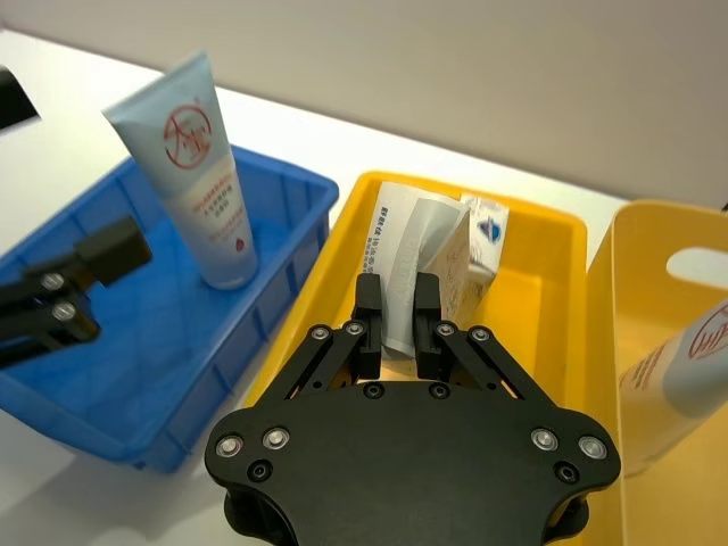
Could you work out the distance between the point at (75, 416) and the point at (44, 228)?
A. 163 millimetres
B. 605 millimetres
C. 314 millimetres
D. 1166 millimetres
A
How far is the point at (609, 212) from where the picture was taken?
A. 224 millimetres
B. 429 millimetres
B
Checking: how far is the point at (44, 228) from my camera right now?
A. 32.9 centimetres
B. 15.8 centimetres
A
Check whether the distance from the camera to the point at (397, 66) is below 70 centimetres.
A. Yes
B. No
A
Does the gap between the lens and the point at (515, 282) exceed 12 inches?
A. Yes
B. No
A
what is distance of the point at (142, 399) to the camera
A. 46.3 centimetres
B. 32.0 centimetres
B
